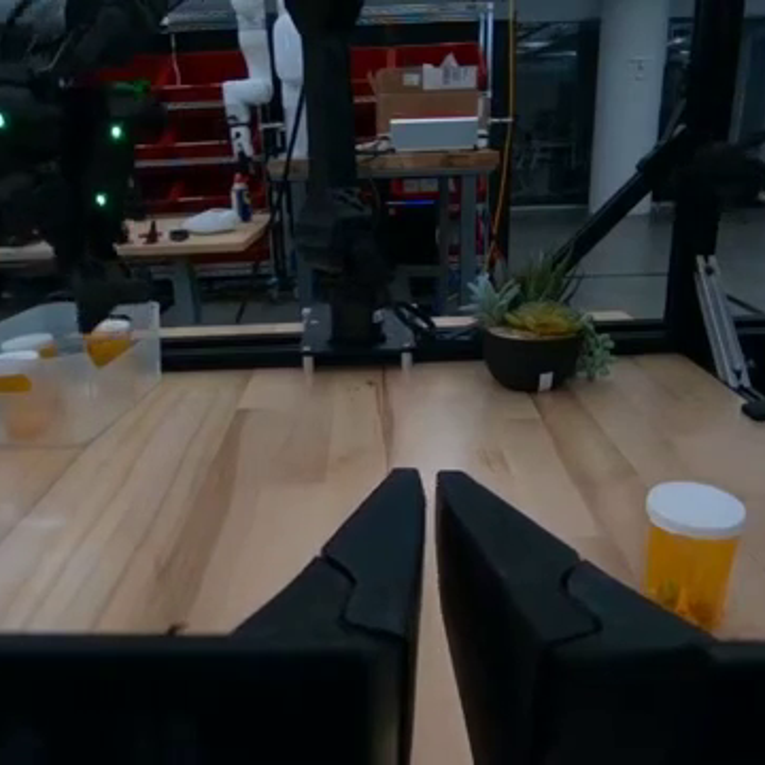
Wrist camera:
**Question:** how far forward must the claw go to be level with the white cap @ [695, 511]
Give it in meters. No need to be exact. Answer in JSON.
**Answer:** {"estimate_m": 0.20}

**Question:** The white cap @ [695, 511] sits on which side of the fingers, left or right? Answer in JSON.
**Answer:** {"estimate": "right"}

